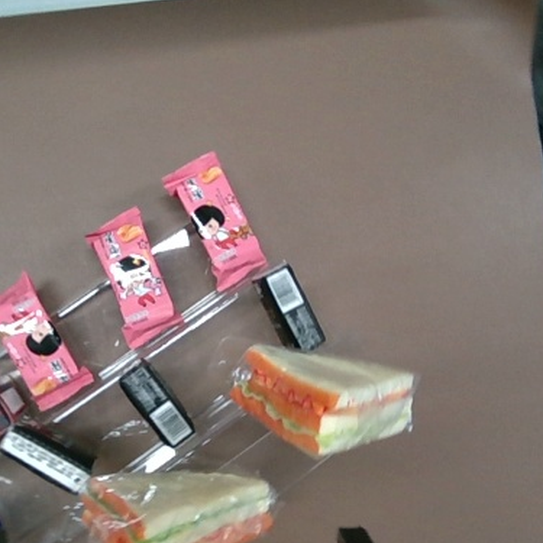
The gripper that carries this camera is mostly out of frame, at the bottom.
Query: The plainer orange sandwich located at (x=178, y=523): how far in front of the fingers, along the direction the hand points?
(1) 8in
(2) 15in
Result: 1
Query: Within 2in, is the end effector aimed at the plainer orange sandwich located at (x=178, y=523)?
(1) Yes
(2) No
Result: 2
